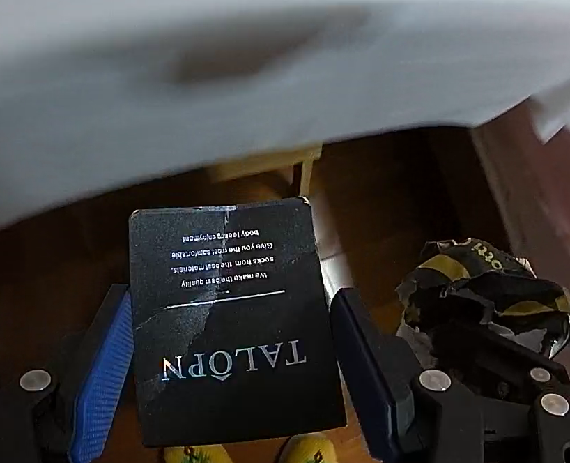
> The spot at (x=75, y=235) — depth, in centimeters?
That's 73.0 centimeters.
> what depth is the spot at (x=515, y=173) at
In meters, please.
Roughly 0.575 meters from the viewpoint.
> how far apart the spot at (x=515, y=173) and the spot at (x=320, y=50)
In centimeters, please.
Straight line: 53.2 centimeters.
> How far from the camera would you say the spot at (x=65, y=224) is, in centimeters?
Estimated at 72.8 centimeters.
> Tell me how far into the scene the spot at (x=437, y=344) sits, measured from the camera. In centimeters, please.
About 14.9 centimeters from the camera.
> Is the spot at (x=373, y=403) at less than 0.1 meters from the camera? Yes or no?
yes
